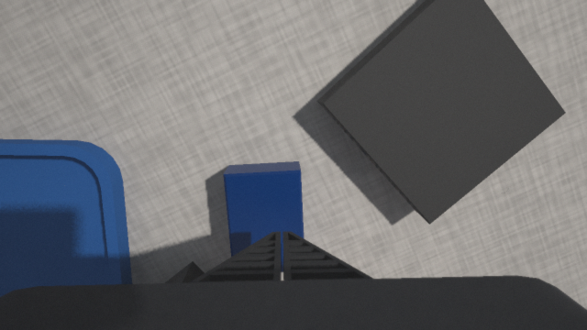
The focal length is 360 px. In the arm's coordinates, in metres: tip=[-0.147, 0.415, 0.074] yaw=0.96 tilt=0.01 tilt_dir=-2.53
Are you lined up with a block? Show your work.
Block: at (262, 203)
Where the gripper would land: (282, 222)
Error right in the image ≈ -0.010 m
Error up in the image ≈ 0.011 m
Image right, in the arm's axes = (cos(yaw), sin(yaw)) = (cos(0.96), sin(0.96)) = (0.574, 0.819)
Image up, in the arm's axes = (-sin(yaw), cos(yaw)) = (-0.819, 0.574)
Move = error right × image right + error up × image up = -0.010 × (0.574, 0.819) + 0.011 × (-0.819, 0.574) = (-0.015, -0.002) m
New position = tip + move = (-0.147, 0.415) + (-0.015, -0.002) = (-0.162, 0.413) m
Length of the move = √((-0.015)² + (-0.002)²) = 0.015 m
Lined up (within 0.02 m)? 0.015 < 0.02, so yes
